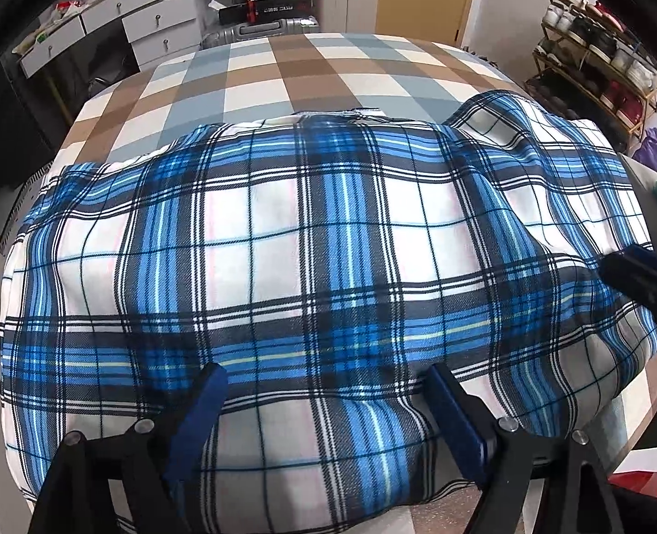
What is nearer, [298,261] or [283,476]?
[283,476]

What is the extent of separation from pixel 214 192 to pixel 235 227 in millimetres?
22

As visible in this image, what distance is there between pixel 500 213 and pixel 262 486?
161 mm

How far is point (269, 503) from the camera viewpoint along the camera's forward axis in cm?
7.4

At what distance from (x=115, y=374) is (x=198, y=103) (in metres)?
0.245

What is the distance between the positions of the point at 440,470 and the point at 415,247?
0.095 meters

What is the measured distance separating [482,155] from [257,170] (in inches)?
5.09

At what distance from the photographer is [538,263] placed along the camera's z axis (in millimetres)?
114

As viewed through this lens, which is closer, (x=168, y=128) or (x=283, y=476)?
(x=283, y=476)

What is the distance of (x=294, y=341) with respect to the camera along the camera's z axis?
0.109m

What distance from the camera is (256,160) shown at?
127 mm

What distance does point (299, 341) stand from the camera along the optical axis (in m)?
0.109

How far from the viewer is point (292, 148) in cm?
13.1

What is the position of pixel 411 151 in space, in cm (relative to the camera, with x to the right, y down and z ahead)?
(4.4, -6.2, 13.9)

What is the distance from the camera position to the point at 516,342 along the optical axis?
4.55 inches

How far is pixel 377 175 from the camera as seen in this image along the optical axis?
130 millimetres

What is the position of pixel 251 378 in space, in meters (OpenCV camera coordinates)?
(-0.030, 0.043, 0.104)

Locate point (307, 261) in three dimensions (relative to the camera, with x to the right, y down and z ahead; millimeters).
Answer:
(-8, -2, 114)

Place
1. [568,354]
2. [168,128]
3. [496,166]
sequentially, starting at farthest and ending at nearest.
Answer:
[168,128] → [496,166] → [568,354]

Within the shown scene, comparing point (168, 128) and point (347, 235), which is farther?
point (168, 128)

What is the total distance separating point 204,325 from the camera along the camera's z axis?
105 mm

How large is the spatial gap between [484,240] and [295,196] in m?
0.091

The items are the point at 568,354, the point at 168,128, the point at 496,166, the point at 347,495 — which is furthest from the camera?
the point at 168,128
